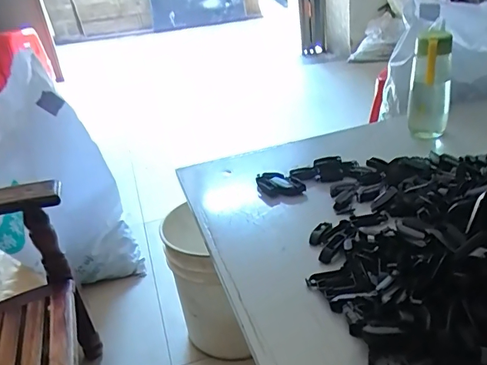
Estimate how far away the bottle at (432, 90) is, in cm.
81.0
